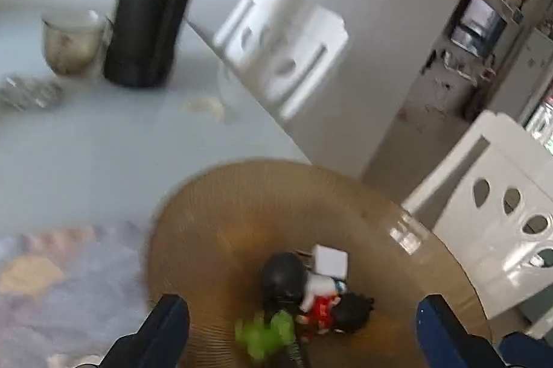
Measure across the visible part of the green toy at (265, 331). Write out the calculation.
Physical span ≈ 3.9 cm
Edge pixels: (244, 345), (291, 316)
Apparent span = sqrt((291 - 244)^2 + (345 - 316)^2) = 55 px
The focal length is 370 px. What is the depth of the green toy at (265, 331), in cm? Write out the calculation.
Distance = focal length * physical span / apparent span = 370 * 3.9 / 55 = 26.2 cm
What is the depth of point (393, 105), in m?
1.63
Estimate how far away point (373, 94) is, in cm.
151.2
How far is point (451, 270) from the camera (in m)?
0.32
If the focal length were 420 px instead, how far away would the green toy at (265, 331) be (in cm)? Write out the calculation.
Distance = focal length * physical span / apparent span = 420 * 3.9 / 55 = 29.8 cm
